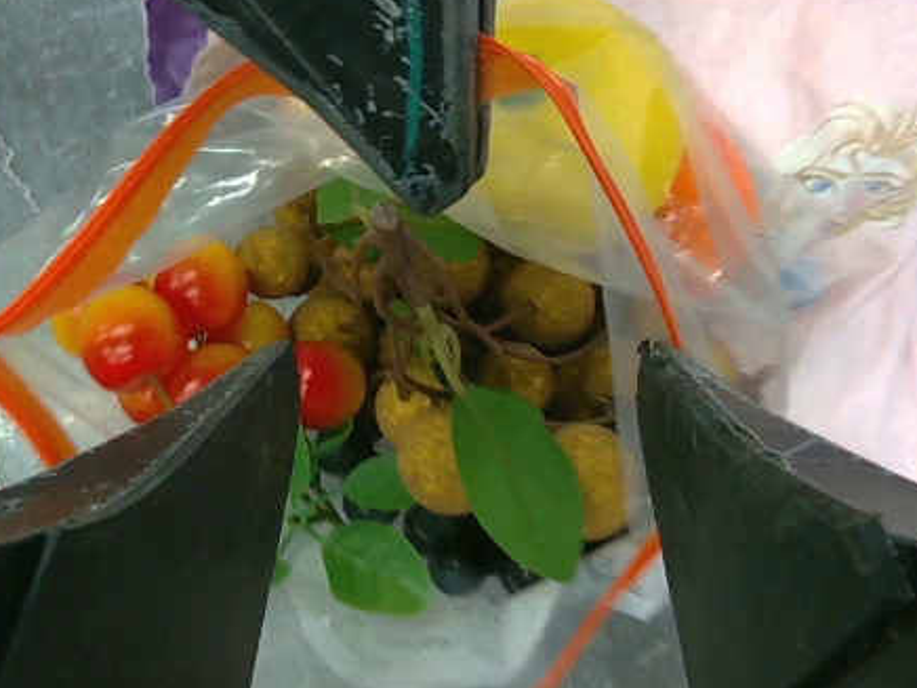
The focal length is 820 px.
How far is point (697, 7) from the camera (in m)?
0.38
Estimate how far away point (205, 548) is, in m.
0.10
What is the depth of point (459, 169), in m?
0.14
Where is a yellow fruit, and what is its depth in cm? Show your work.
Position in the image: (564, 299)
Edges: (501, 292), (589, 325)
Apparent size = √((589 - 501)² + (325 - 292)²) = 94 px
True size ≈ 2.7 cm
Depth = focal length × true size / apparent size = 820 × 2.7 / 94 = 23.6 cm
